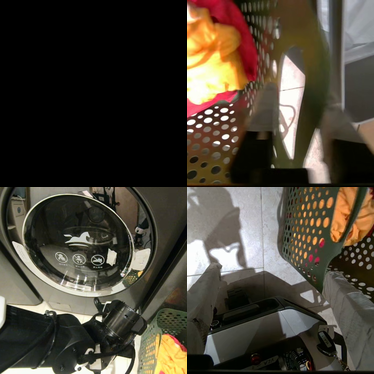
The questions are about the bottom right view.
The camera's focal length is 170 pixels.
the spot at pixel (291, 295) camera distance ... 75.1 centimetres.
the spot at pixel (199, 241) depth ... 55.2 centimetres.
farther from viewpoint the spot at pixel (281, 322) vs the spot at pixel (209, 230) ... The spot at pixel (209, 230).
